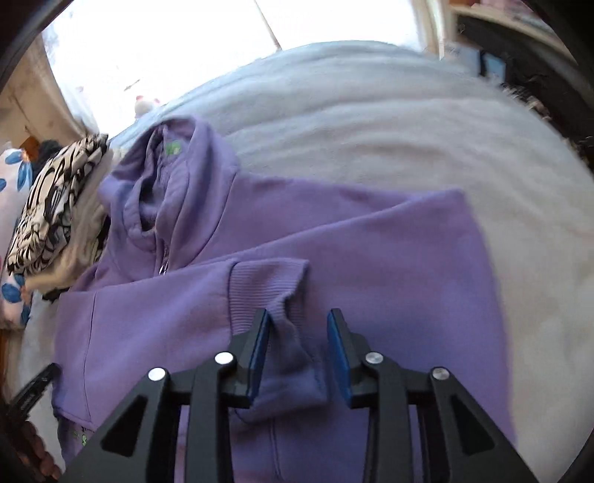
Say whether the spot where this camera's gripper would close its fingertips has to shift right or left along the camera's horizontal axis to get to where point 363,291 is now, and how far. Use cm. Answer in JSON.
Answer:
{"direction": "right", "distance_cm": 3.9}

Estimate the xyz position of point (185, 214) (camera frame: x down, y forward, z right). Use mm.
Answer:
(-39, 187, -101)

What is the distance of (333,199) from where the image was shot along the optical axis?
17.7 cm

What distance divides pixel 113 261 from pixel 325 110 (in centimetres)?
33.9

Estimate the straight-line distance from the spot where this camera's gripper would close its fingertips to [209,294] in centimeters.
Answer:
5.7

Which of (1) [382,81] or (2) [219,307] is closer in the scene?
(2) [219,307]

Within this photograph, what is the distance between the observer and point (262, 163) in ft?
0.772

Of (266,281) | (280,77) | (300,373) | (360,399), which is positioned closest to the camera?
(360,399)

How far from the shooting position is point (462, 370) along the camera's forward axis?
0.092m

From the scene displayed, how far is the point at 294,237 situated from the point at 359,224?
0.047 meters

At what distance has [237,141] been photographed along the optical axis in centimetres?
27.8

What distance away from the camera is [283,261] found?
0.140 m

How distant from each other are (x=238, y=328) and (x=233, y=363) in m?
0.048

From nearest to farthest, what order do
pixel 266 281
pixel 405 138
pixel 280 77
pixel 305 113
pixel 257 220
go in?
pixel 266 281 < pixel 257 220 < pixel 405 138 < pixel 305 113 < pixel 280 77

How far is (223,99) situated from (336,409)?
1.782 ft

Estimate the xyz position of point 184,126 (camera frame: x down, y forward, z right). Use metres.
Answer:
(-0.202, 0.277, -0.173)

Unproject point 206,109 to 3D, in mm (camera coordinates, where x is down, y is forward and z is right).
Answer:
(-320, 387, -196)

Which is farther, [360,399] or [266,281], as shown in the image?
[266,281]

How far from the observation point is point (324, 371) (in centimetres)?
11.5

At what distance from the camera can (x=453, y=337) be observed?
0.339 feet

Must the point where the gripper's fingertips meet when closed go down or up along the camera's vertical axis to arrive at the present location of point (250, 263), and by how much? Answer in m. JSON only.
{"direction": "up", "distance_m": 0.033}

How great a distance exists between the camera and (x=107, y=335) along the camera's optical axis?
146 mm

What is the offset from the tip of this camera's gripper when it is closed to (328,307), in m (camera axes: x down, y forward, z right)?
(-0.007, 0.005, 0.017)

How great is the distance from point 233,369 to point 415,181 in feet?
0.647

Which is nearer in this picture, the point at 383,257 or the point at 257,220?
the point at 383,257

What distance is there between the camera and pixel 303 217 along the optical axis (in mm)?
172

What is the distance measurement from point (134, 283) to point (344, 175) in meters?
0.218
